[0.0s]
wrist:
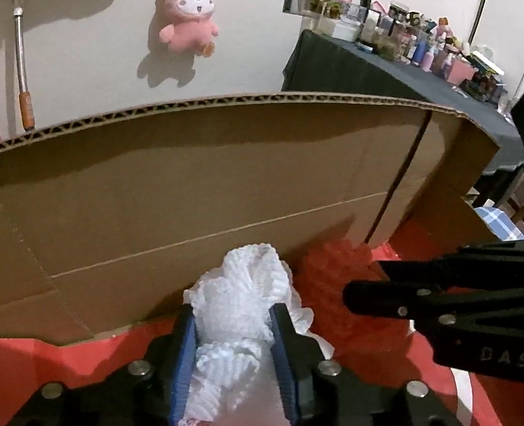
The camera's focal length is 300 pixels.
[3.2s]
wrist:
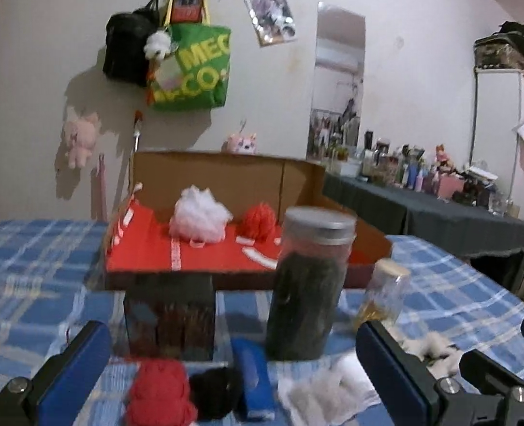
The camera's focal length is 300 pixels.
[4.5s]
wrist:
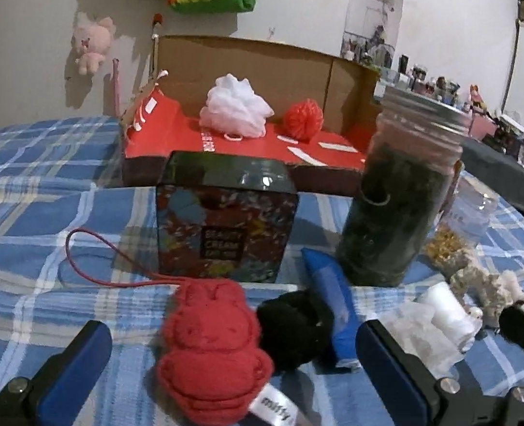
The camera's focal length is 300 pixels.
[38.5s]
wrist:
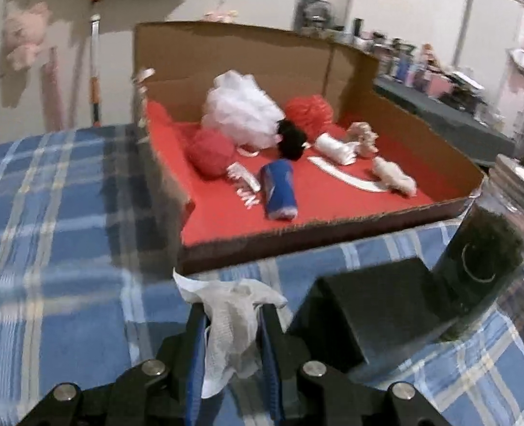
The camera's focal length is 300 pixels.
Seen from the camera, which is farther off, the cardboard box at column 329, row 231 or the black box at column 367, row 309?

the cardboard box

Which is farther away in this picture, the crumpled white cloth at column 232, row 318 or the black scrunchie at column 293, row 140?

the black scrunchie

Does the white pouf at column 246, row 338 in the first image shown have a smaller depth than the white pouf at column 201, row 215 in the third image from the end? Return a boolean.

true

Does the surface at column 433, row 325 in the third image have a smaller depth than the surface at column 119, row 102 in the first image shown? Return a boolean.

true

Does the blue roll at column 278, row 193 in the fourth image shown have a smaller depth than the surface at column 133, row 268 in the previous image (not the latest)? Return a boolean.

false

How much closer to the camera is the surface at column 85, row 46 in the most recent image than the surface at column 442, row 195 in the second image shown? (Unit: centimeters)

55.4cm

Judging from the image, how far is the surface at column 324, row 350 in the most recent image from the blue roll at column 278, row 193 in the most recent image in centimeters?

around 15.9cm

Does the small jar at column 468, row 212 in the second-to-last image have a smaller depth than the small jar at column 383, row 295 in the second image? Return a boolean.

true

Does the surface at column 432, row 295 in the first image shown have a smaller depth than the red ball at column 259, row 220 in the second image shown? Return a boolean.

true

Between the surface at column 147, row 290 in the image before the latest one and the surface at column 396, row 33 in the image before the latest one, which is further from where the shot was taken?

the surface at column 396, row 33 in the image before the latest one

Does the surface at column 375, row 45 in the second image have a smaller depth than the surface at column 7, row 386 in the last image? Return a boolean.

false

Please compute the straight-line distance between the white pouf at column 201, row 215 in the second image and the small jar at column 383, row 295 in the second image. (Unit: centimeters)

around 30.1cm

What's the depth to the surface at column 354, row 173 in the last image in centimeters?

around 34.3cm

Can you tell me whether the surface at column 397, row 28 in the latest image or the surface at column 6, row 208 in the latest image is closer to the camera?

the surface at column 6, row 208 in the latest image

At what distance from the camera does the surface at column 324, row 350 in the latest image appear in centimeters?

around 10.6cm

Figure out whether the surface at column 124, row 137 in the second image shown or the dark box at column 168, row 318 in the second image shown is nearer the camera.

the dark box at column 168, row 318 in the second image shown

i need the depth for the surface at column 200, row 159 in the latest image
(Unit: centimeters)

around 25.9cm

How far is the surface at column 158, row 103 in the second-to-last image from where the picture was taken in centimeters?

around 37.8cm

